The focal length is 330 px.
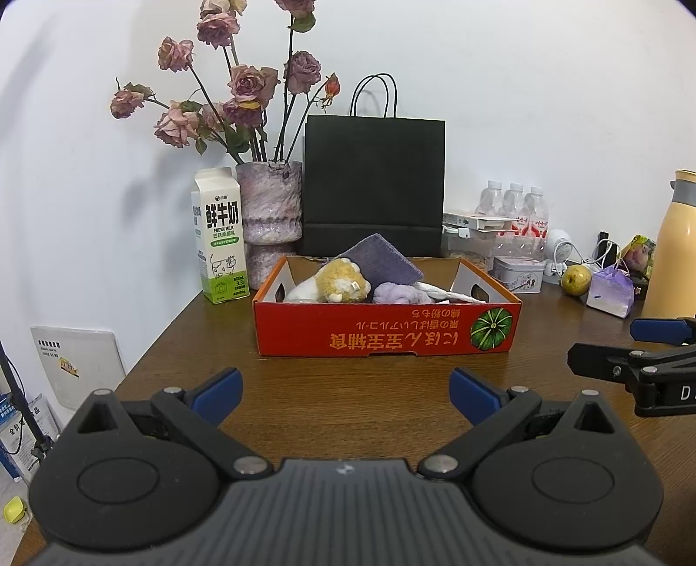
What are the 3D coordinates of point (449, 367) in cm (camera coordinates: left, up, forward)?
(-12.2, -9.0, 36.4)

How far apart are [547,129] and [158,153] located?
0.933m

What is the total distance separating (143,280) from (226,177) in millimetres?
383

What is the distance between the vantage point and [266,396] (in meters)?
0.311

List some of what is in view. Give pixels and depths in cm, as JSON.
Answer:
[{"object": "table", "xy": [348, 375], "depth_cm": 35.4}]

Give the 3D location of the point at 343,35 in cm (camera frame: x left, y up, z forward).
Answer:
(0.6, 55.1, 54.1)

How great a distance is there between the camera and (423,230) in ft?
1.894

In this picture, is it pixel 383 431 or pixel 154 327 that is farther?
pixel 154 327

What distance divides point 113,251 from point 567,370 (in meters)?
0.953

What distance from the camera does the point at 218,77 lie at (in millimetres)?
554

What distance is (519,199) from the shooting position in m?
0.659

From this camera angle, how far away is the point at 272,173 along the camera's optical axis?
52.1 cm

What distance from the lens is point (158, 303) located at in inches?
28.15

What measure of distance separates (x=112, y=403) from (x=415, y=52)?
77.2cm

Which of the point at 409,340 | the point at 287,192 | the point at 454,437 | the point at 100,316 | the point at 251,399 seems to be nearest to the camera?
the point at 454,437

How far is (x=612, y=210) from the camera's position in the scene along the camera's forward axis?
2.288 feet

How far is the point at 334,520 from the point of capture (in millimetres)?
44

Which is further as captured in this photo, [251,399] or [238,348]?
[238,348]
